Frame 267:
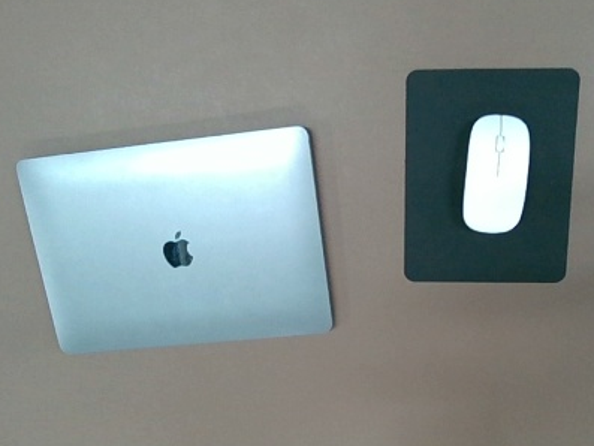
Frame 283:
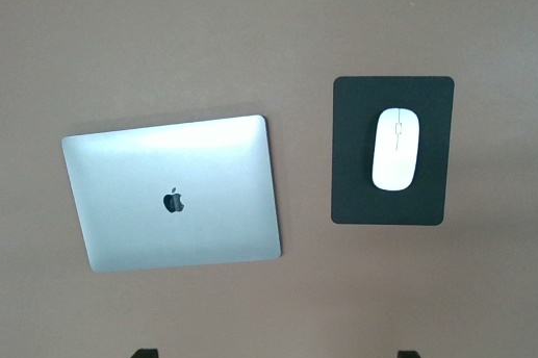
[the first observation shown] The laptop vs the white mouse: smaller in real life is the white mouse.
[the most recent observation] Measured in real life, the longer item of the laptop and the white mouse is the laptop.
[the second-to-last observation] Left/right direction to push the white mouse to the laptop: left.
